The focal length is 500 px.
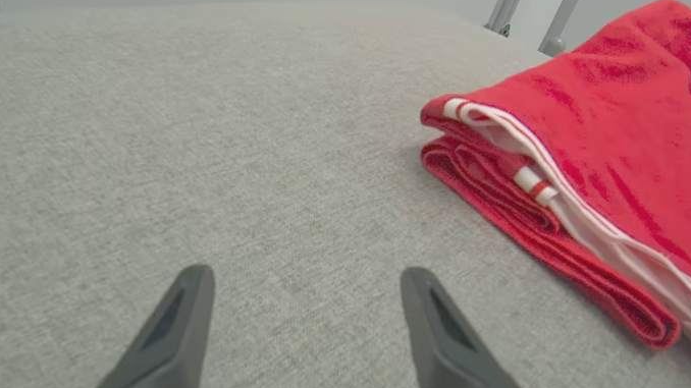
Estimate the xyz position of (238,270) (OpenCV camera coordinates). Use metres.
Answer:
(-0.032, 0.023, 0.148)

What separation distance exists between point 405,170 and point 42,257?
14.3 centimetres

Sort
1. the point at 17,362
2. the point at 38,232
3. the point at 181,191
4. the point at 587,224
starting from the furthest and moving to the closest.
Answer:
the point at 587,224
the point at 181,191
the point at 38,232
the point at 17,362

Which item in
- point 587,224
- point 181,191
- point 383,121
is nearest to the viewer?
point 181,191

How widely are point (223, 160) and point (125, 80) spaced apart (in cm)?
7.1

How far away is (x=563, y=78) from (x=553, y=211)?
86 mm

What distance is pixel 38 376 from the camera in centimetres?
10.6

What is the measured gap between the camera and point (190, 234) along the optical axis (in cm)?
15.4

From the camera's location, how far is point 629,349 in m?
0.174

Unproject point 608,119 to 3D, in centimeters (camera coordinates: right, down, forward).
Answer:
(12.5, -3.5, 24.6)

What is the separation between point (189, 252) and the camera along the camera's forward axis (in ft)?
0.486

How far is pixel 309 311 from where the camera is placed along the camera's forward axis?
5.64 inches

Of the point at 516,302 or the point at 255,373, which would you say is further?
the point at 516,302

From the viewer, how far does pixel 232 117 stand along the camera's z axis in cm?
21.9

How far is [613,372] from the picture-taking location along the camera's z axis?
0.534 feet

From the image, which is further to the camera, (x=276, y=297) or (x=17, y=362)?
(x=276, y=297)

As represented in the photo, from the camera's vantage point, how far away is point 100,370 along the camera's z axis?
0.364 feet

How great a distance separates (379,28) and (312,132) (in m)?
0.193

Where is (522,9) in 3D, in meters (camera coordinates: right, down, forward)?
(0.400, -0.416, 1.195)

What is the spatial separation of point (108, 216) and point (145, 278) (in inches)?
1.11

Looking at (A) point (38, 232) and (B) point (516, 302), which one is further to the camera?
(B) point (516, 302)

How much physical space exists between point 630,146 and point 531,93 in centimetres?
5.1

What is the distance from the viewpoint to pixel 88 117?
19.2 centimetres
